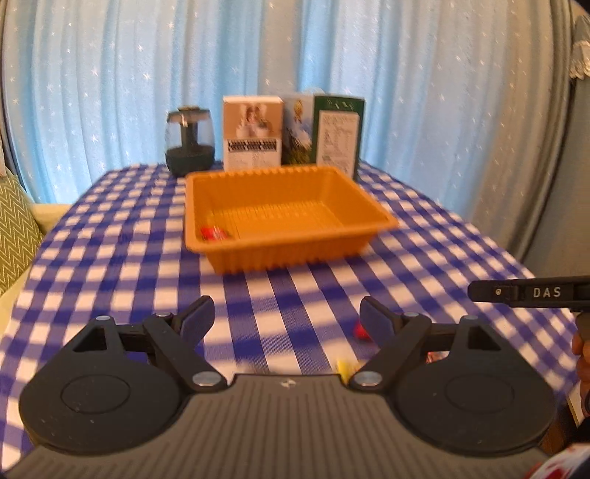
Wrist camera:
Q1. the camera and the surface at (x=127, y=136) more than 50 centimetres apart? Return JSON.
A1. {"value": true}

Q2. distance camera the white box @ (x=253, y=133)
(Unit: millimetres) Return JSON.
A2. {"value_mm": 585}

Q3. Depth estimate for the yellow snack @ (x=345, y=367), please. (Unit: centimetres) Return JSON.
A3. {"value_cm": 22.5}

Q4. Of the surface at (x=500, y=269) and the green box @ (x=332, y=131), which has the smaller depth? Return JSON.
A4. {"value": "surface at (x=500, y=269)"}

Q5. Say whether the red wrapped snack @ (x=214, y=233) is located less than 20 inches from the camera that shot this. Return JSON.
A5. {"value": true}

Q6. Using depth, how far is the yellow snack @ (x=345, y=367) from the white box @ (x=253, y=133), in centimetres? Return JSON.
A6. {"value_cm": 51.5}

